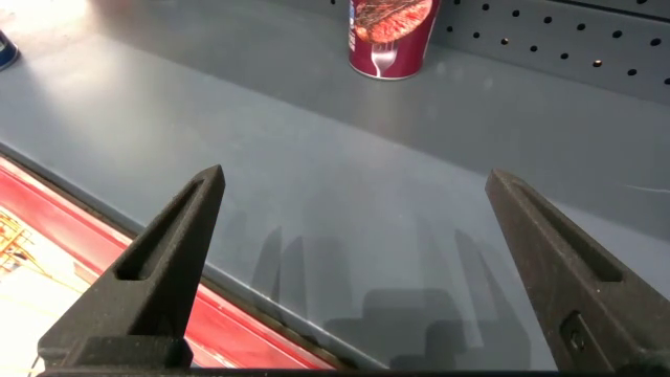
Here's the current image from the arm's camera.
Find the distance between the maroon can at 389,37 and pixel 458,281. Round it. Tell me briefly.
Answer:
Close to 19 centimetres.
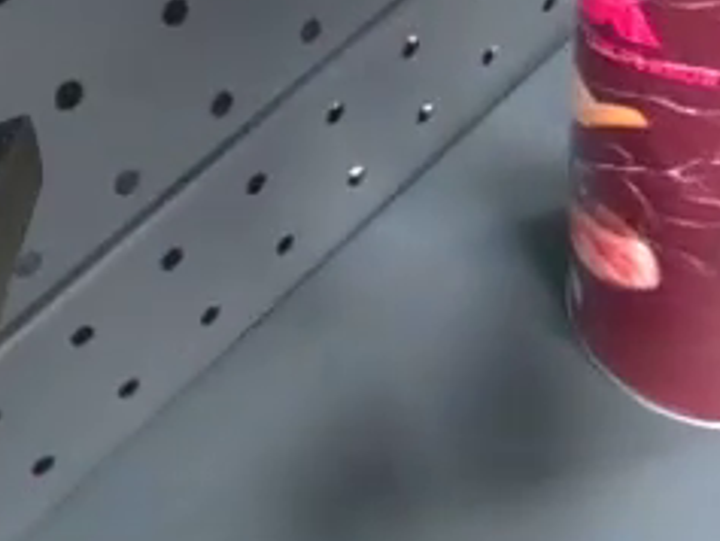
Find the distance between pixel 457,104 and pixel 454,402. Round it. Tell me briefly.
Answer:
Close to 8 centimetres.
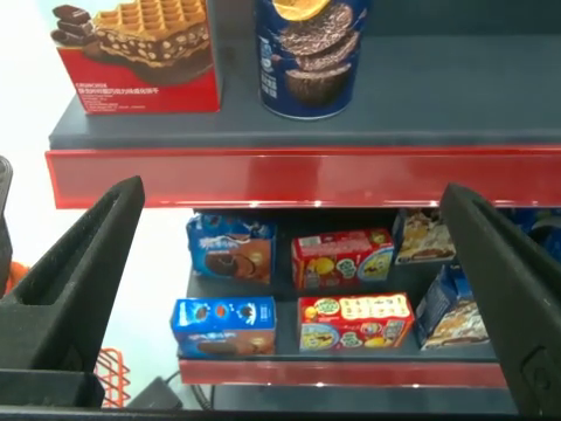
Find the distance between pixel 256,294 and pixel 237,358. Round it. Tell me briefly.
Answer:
Close to 10 centimetres.
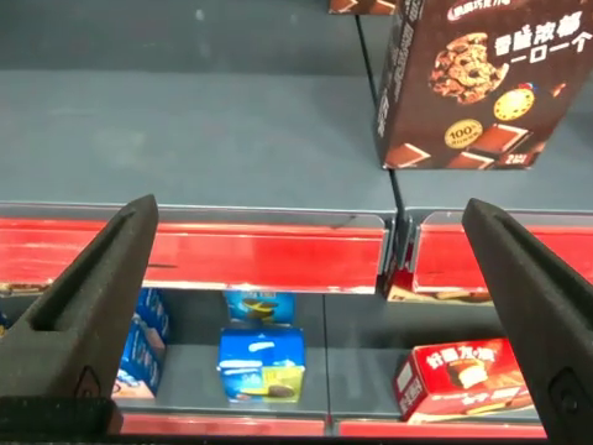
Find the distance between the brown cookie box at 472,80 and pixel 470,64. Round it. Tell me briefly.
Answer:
Close to 1 centimetre.
